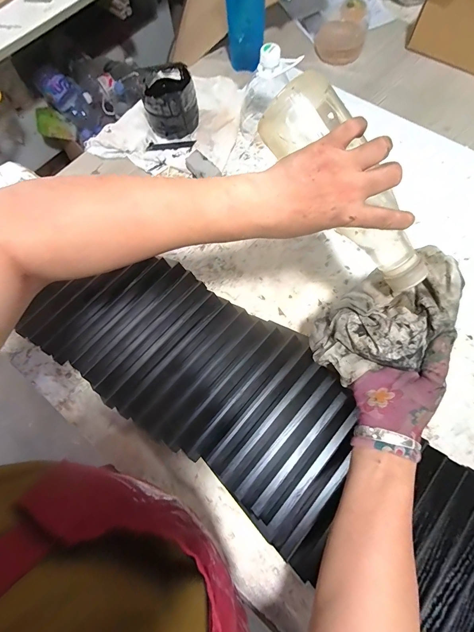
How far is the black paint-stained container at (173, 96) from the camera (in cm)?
61.6
